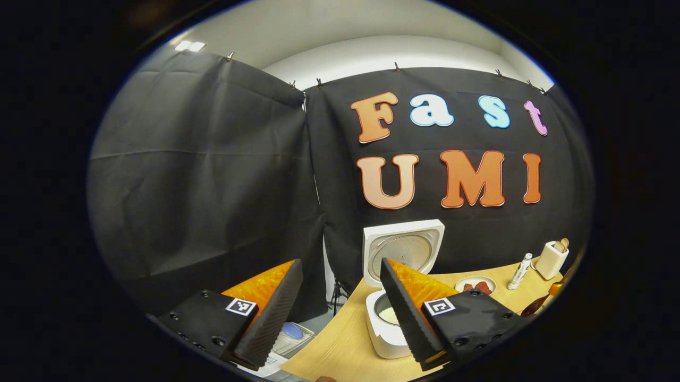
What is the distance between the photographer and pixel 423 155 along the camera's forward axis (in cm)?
76.9

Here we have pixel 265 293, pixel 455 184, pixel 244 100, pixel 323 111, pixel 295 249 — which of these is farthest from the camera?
pixel 323 111

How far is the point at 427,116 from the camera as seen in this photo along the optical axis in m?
0.734

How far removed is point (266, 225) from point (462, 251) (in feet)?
3.299

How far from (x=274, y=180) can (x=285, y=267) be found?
27.20 inches

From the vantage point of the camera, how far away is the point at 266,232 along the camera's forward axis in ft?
2.209

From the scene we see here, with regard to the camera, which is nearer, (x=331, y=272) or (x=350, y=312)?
(x=350, y=312)

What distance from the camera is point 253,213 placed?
62.2 centimetres

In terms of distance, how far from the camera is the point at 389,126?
2.739 feet

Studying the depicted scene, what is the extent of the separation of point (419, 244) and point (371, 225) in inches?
21.06

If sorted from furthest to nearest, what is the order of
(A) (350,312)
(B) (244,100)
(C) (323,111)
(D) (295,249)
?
(C) (323,111) → (D) (295,249) → (B) (244,100) → (A) (350,312)

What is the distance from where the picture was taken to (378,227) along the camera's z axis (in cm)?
41.9

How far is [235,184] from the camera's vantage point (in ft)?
1.849

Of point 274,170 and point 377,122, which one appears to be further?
point 377,122

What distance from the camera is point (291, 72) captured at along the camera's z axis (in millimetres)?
1058

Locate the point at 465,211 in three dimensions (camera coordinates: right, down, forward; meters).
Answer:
(0.629, 0.115, 0.682)

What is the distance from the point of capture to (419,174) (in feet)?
2.577

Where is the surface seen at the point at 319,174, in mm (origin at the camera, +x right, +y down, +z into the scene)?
(-133, -120, 1033)

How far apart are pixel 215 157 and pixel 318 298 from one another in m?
1.178

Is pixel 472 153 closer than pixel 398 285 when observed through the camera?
No

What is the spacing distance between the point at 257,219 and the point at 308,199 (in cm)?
37.9

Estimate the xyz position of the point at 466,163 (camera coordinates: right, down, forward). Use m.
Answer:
(0.623, -0.157, 0.661)

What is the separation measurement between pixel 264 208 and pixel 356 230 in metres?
0.568
